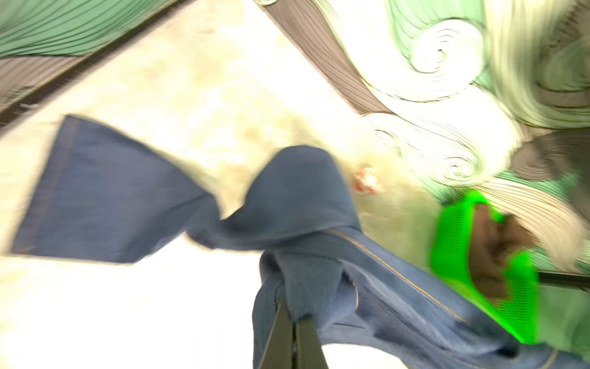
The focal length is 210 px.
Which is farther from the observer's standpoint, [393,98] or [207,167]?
[393,98]

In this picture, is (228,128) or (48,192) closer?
(48,192)

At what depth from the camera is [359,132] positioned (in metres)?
0.526

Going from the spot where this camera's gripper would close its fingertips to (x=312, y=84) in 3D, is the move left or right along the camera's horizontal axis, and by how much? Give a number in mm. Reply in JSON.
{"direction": "right", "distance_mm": 52}

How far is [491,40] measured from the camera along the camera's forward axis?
1.152 feet

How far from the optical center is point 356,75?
0.499m

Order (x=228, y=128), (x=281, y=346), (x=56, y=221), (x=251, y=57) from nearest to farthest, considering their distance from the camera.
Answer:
(x=281, y=346), (x=56, y=221), (x=228, y=128), (x=251, y=57)

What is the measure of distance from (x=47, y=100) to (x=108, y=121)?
64 millimetres

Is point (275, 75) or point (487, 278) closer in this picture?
point (275, 75)

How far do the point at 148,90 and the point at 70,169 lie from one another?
0.474 ft

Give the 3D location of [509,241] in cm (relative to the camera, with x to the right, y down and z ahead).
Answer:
(58.1, 12.7, 54.8)

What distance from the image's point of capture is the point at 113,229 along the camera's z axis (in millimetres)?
269

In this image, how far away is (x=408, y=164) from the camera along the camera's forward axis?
59.5 cm

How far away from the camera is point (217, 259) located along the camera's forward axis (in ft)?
1.053

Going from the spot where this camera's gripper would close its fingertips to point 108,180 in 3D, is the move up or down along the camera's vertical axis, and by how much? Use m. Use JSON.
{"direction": "up", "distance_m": 0.063}

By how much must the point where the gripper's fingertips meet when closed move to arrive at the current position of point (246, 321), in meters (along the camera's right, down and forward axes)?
(-0.068, 0.141, 0.229)

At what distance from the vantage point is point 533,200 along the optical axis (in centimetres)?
52.3

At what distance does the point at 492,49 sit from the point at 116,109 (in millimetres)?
615

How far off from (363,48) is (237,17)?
271 mm

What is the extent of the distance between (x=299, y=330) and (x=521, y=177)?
70.1cm

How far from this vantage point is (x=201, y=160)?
33.7 centimetres

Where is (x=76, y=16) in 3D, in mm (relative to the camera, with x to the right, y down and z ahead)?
(-296, -225, 286)

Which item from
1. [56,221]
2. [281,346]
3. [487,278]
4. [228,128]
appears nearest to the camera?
[281,346]

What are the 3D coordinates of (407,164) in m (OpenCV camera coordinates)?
(0.334, -0.068, 0.592)

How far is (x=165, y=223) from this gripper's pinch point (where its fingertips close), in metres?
0.268

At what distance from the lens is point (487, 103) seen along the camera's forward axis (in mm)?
419

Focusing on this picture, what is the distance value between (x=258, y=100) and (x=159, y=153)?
0.655ft
